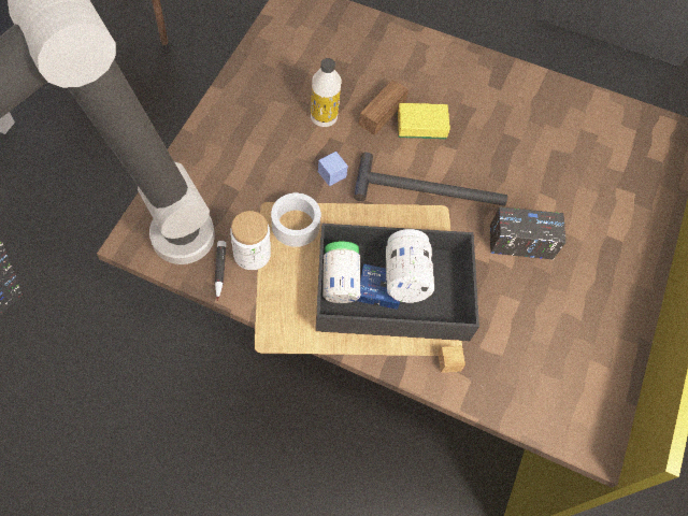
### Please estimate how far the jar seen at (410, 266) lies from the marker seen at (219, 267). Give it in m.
0.38m.

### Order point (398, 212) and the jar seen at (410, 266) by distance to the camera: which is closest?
The jar seen at (410, 266).

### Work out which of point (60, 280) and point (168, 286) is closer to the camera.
Point (168, 286).

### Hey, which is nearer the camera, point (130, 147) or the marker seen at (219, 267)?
Point (130, 147).

